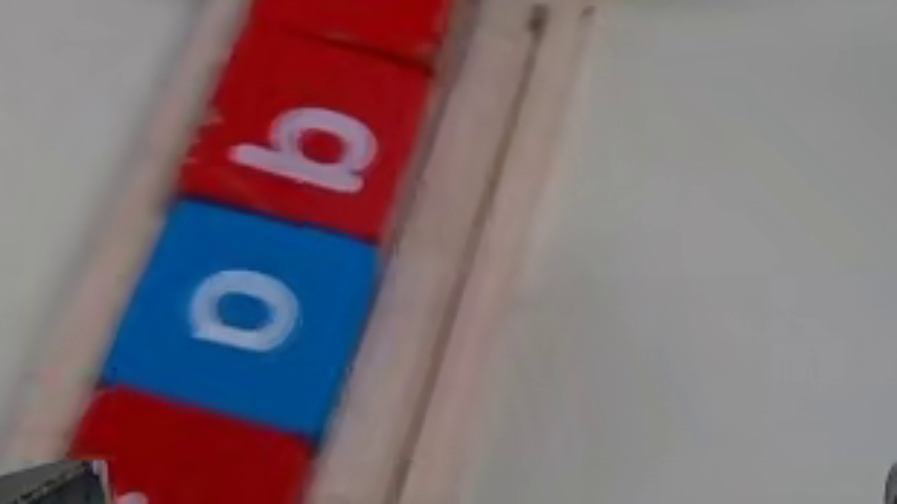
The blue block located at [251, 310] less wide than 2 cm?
No

